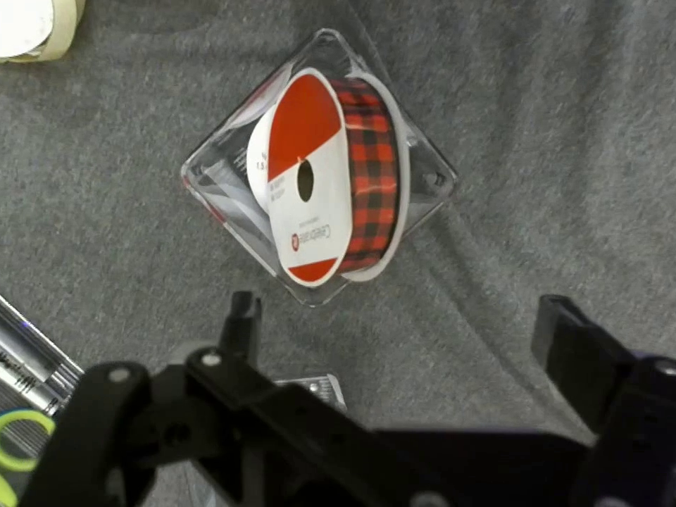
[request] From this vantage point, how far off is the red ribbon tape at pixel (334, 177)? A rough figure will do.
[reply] It's 8 in away.
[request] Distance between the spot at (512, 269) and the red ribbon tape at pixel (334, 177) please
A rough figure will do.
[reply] 7 in
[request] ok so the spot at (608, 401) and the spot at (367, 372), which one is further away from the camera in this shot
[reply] The more distant is the spot at (367, 372).
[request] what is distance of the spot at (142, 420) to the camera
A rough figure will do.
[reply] Maybe 4 in.
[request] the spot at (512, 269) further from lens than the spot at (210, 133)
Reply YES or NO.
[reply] YES
